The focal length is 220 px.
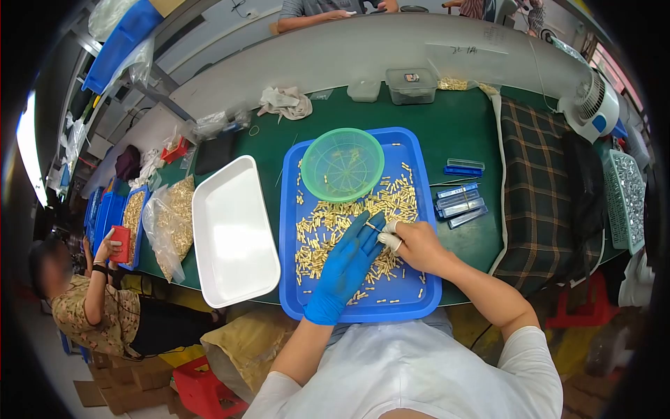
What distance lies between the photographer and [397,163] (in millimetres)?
436

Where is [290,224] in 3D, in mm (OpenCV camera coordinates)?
(-91, 14, 442)

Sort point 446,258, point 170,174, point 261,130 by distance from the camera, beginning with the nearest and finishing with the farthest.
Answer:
point 446,258 < point 261,130 < point 170,174

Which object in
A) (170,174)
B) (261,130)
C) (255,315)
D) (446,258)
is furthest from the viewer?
(255,315)

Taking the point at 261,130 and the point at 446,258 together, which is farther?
the point at 261,130

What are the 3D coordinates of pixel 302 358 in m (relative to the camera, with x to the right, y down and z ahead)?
(-0.055, 0.244, 0.310)

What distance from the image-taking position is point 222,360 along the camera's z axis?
2.490ft

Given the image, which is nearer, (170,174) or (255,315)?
(170,174)

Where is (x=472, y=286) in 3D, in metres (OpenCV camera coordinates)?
(0.228, 0.114, 0.286)

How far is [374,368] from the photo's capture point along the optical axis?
223 mm

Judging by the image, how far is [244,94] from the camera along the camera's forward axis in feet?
1.764

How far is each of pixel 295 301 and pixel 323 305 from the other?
0.352ft

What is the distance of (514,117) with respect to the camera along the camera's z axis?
0.335 meters

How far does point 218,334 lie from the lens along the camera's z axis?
0.690m

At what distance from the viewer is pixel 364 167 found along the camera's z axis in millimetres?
449

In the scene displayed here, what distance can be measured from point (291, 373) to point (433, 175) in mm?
487

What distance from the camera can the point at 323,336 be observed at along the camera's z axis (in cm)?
32.6

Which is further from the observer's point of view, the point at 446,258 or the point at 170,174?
the point at 170,174

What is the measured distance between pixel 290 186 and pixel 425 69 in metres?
0.464

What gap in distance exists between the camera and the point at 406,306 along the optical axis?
0.358 meters

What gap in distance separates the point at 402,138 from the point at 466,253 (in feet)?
0.924

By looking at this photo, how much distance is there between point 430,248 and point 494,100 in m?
0.431

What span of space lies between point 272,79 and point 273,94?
6.6 centimetres
